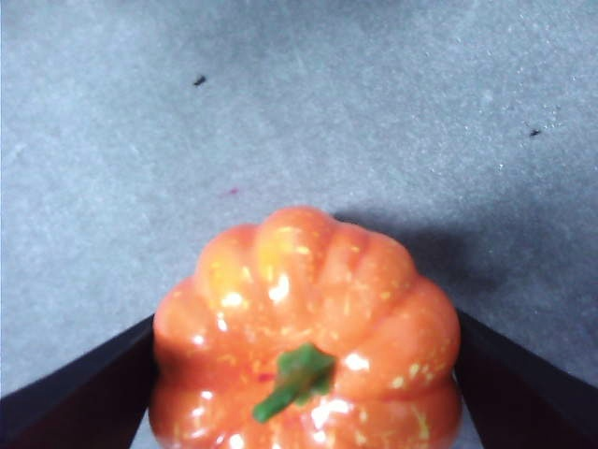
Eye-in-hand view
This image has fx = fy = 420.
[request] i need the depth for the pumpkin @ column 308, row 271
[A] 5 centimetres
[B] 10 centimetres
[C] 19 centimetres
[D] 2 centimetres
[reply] B
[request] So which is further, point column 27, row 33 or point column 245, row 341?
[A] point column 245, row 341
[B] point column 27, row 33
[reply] B
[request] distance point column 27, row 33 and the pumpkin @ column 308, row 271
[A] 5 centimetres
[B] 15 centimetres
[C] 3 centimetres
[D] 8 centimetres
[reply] B
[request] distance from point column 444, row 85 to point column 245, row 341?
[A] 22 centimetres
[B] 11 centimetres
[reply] B
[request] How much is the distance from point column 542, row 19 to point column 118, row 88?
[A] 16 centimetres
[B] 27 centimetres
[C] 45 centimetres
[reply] A
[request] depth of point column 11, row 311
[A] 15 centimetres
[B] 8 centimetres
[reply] A
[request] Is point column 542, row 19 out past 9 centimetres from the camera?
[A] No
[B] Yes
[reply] B
